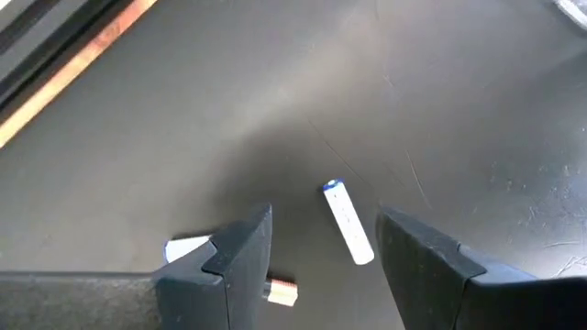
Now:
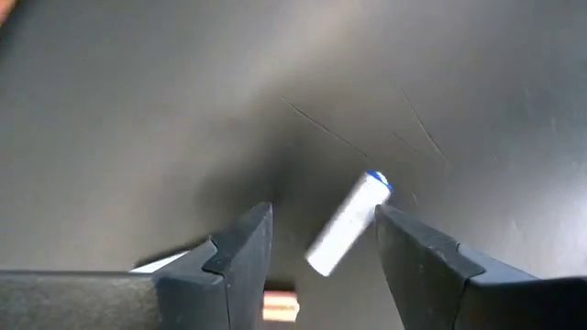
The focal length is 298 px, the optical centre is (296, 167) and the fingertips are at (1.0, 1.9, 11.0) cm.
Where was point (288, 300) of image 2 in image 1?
[289, 289]
